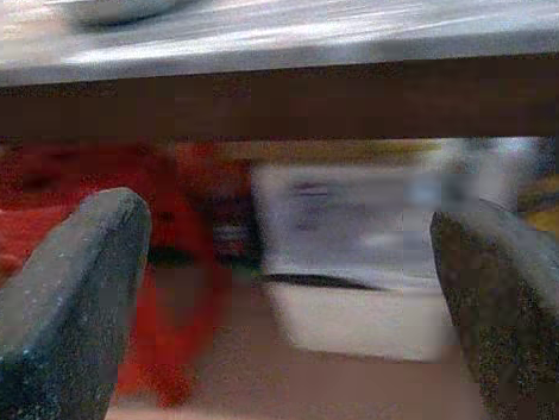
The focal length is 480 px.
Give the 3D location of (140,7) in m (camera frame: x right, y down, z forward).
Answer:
(-0.115, -0.168, 0.387)

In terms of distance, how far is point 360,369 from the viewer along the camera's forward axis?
917mm

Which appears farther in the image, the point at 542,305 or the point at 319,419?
the point at 319,419

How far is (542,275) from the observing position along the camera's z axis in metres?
0.072

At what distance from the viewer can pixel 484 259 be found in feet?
0.276

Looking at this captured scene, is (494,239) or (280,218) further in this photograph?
(280,218)

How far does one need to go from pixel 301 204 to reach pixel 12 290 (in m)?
0.830

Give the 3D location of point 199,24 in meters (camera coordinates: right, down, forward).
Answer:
(-0.063, -0.144, 0.365)

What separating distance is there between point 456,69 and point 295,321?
2.172 feet

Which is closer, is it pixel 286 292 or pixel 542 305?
pixel 542 305

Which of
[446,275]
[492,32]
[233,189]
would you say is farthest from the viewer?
[233,189]

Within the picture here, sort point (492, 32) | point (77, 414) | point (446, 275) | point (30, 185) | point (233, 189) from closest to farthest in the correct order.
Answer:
1. point (77, 414)
2. point (446, 275)
3. point (492, 32)
4. point (30, 185)
5. point (233, 189)

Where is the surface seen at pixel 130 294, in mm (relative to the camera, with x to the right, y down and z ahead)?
(-28, 16, 89)

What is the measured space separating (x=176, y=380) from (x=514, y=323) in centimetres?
87.0

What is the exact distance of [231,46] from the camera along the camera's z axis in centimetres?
31.6

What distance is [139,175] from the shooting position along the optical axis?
751 millimetres

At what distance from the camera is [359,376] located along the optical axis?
906 millimetres

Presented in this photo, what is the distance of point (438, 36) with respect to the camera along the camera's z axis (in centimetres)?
28.9

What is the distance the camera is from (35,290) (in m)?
0.063

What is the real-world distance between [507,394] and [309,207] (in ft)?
2.635

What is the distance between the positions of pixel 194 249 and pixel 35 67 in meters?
0.631

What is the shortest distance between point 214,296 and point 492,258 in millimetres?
903

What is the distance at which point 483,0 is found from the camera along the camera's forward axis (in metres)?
0.308
